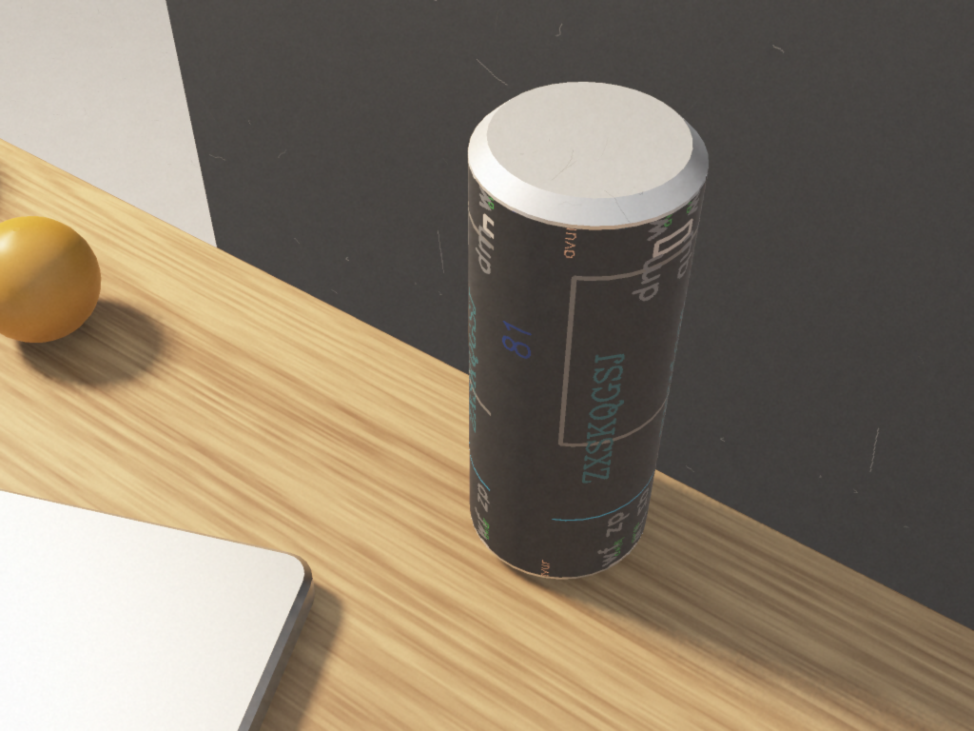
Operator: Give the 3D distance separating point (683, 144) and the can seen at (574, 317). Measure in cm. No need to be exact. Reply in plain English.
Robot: 4 cm
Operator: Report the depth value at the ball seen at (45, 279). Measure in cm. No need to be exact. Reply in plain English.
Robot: I'd estimate 36 cm.
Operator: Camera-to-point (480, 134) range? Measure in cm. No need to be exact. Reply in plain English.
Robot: It's roughly 25 cm from the lens.
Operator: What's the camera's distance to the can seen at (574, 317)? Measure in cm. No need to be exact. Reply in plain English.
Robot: Close to 25 cm.
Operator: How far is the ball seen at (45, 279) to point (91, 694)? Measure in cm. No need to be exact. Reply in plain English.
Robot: My estimate is 14 cm.
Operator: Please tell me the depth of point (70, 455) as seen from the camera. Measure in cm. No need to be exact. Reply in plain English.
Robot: Depth: 36 cm.
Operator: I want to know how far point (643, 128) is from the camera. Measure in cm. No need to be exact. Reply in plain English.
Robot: About 25 cm from the camera.
